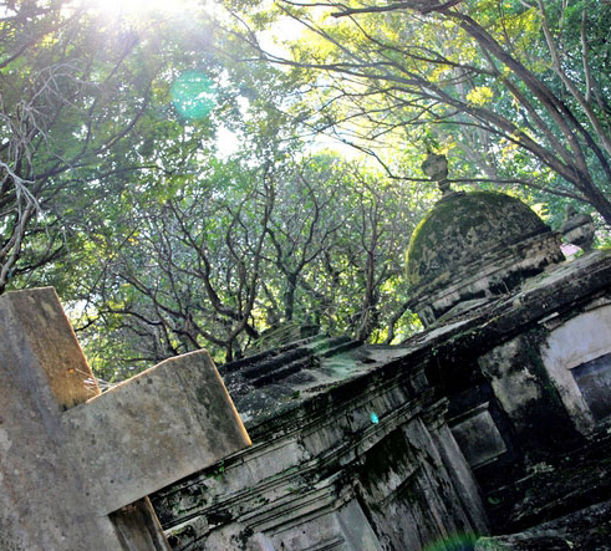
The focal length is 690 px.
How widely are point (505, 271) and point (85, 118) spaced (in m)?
6.74

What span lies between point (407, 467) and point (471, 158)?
60.5 feet

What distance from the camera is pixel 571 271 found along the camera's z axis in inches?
363

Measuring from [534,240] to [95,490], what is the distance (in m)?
9.82

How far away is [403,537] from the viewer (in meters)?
5.82

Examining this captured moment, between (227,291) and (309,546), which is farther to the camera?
(227,291)

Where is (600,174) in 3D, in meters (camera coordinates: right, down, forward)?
(8.84, -3.03, 20.98)

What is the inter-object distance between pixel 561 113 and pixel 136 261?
8123mm

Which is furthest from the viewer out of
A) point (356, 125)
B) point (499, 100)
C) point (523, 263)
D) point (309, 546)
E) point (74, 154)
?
point (499, 100)

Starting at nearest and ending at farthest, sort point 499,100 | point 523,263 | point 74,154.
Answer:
point 74,154 < point 523,263 < point 499,100

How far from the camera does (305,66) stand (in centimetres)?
1158

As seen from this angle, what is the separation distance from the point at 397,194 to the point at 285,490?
1180 centimetres

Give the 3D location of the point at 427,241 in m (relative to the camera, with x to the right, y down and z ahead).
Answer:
(2.06, -0.57, 11.76)

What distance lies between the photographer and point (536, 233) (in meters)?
11.2

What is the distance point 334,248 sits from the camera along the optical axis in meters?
14.4

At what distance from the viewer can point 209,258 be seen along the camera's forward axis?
13.7m

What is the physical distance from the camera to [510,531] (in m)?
7.21

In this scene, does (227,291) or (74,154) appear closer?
(74,154)

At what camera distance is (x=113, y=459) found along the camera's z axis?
220cm

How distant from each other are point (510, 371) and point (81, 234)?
6282mm

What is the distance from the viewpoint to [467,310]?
34.8ft

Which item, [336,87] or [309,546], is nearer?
[309,546]

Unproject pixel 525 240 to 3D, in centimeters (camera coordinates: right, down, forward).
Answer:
(346, -55, 1098)
